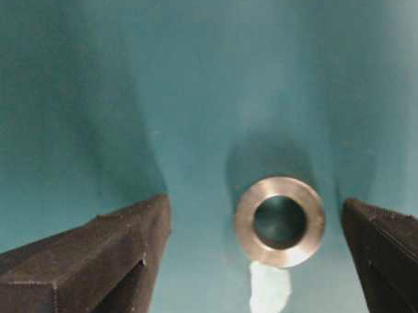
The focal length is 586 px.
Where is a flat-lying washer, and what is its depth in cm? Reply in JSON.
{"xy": [278, 221], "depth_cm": 16.8}
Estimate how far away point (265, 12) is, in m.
0.162
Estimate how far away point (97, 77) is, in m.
0.162
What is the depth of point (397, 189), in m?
0.169
